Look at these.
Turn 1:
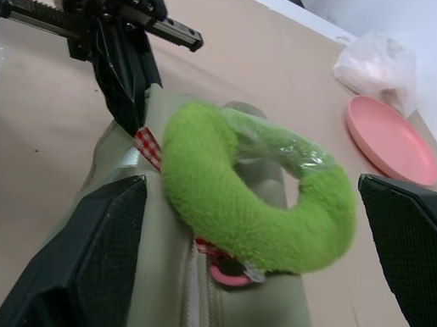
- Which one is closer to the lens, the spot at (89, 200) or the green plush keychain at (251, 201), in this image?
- the spot at (89, 200)
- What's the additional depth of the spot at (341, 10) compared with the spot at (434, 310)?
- about 87.6cm
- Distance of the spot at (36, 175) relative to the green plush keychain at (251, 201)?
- about 21.2cm
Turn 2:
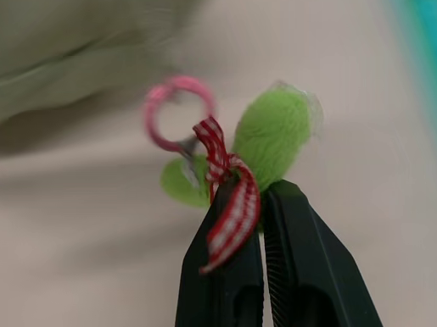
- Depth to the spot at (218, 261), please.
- about 6.4cm
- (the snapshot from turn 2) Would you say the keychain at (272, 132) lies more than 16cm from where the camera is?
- no
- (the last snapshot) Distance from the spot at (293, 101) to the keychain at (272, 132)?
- about 1.3cm
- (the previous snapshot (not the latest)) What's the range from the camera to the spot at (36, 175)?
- about 25.7cm
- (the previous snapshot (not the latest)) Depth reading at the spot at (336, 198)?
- about 11.6cm
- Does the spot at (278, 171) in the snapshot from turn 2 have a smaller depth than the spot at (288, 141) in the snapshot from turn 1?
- yes
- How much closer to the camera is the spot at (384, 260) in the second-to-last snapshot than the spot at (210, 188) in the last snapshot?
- 2.1cm
